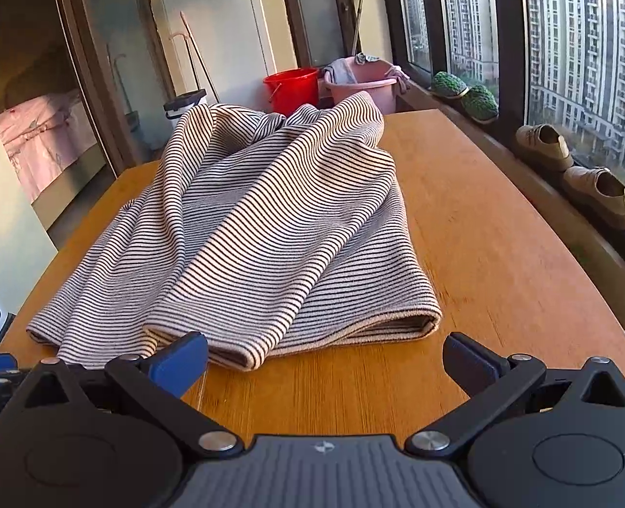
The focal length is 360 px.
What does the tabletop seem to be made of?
The tabletop seems to be made of wood.
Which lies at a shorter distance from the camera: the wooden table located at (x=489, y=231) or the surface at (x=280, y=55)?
wooden table located at (x=489, y=231)
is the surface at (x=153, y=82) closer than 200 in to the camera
yes
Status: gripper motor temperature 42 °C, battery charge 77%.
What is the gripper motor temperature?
The gripper motor temperature is 42 °C.
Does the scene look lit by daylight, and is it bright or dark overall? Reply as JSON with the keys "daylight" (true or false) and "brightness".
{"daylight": true, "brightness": "bright"}
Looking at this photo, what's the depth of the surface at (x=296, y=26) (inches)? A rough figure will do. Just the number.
79
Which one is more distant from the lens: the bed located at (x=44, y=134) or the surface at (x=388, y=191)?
bed located at (x=44, y=134)
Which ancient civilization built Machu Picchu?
Machu Picchu was built by the Inca.
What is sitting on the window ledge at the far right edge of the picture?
It is a pair of shoes.
